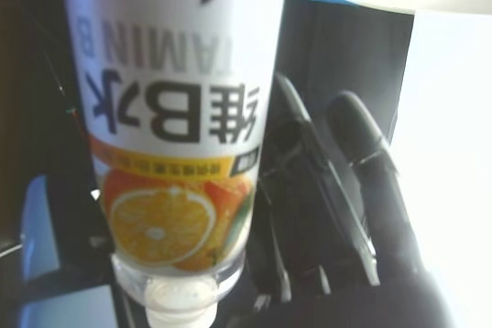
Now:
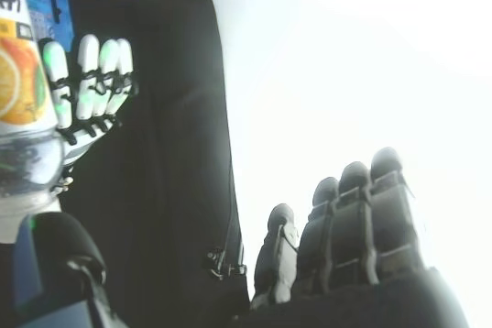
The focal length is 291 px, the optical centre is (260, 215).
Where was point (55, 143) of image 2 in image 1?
moved
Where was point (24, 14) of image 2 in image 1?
moved
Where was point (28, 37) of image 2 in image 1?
moved
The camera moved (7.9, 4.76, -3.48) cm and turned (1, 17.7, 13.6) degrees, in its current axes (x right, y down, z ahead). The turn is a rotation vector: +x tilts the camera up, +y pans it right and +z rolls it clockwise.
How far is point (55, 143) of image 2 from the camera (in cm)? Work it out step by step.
Match in image 1: it moved, so can't triangulate
Estimated depth ≈ 15.3 cm
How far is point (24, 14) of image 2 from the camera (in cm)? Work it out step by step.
Match in image 1: it moved, so can't triangulate
Estimated depth ≈ 13.0 cm
